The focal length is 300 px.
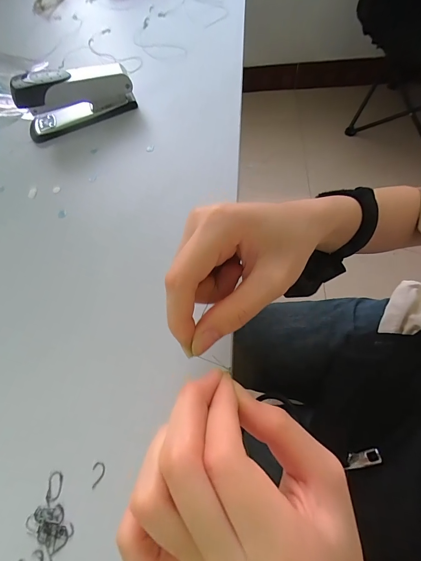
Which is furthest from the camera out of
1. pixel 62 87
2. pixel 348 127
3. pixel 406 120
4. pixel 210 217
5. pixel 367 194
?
pixel 348 127

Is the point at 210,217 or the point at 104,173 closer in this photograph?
the point at 210,217

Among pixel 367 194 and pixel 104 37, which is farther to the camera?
pixel 104 37

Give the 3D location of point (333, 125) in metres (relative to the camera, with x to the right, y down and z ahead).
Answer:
(0.556, -0.703, 1.331)

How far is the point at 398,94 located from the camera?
4.046ft

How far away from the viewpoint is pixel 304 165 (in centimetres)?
137.7

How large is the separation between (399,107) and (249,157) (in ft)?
1.957

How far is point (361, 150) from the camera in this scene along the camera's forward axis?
1310 mm

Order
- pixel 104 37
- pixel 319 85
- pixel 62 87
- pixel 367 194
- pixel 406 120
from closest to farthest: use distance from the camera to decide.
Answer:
1. pixel 367 194
2. pixel 62 87
3. pixel 104 37
4. pixel 406 120
5. pixel 319 85

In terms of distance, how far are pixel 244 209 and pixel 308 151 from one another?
4.568 ft

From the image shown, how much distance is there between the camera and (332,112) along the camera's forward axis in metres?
1.353

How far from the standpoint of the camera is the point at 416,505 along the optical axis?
290 millimetres

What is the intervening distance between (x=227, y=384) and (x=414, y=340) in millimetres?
300

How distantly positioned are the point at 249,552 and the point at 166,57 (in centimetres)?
46.8

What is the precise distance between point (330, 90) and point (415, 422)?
1.600 metres

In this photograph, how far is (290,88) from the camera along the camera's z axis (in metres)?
1.532

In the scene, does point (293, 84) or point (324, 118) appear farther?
point (293, 84)

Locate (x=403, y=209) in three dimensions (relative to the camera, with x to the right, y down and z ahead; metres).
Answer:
(0.193, -0.072, 0.302)

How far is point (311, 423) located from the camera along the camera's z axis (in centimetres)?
32.3

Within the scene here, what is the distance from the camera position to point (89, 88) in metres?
0.301

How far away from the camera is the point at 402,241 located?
12.60 inches

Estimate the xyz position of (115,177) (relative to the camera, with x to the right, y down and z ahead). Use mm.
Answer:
(-116, -127, 362)

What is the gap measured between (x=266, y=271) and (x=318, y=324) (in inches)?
10.92
